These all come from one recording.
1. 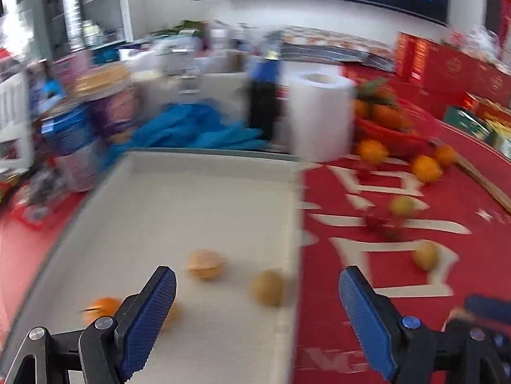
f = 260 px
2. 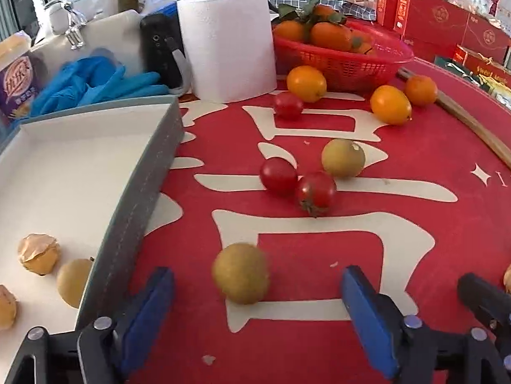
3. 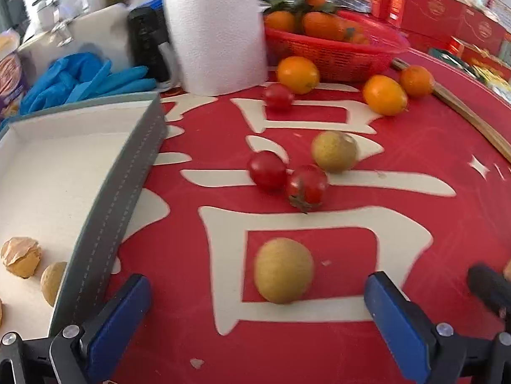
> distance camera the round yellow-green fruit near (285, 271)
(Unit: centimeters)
9.6
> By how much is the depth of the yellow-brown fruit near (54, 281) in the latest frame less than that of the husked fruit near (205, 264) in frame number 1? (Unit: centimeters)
9.4
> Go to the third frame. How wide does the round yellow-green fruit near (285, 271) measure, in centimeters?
2.5
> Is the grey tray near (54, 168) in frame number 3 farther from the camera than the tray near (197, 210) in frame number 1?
No.
